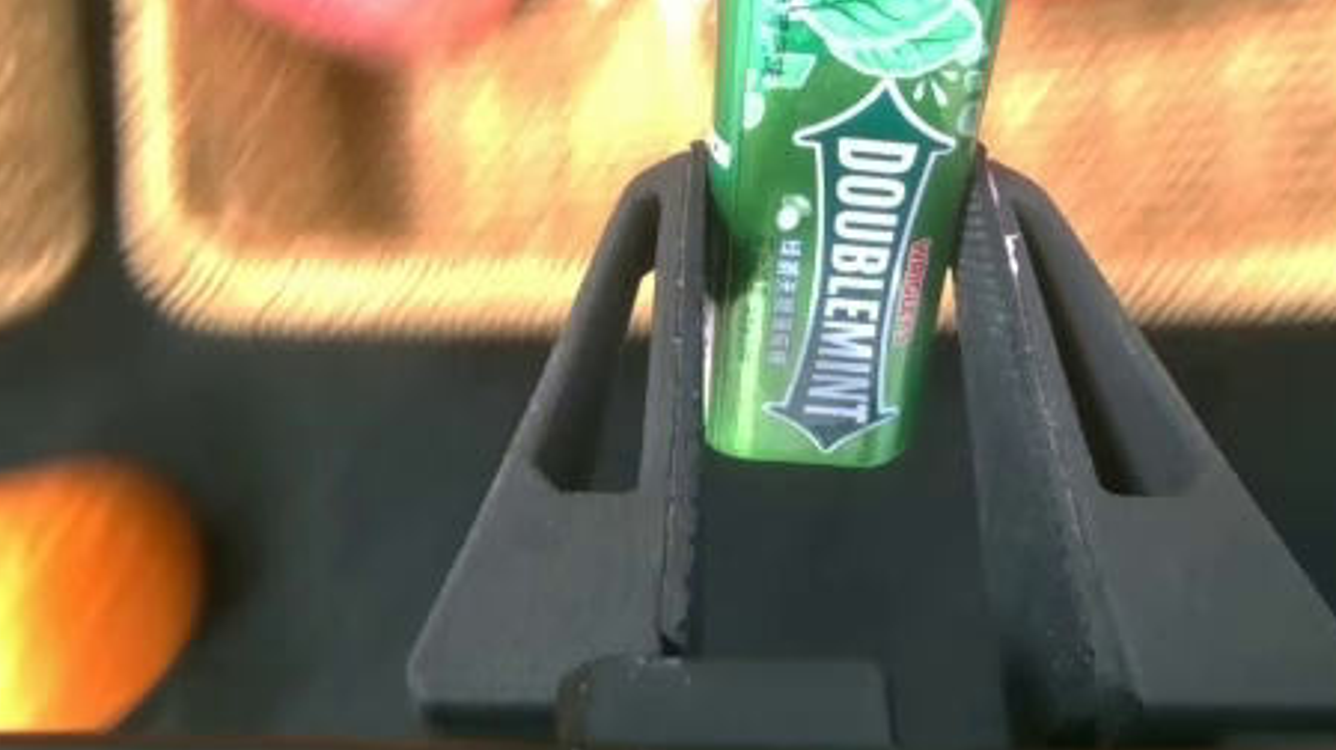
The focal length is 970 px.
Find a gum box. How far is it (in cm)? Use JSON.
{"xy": [852, 132], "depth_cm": 10.6}
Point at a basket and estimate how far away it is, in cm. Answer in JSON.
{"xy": [1150, 132], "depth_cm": 24.7}
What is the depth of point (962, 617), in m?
0.26
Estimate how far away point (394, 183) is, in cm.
27.7
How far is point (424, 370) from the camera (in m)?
0.28
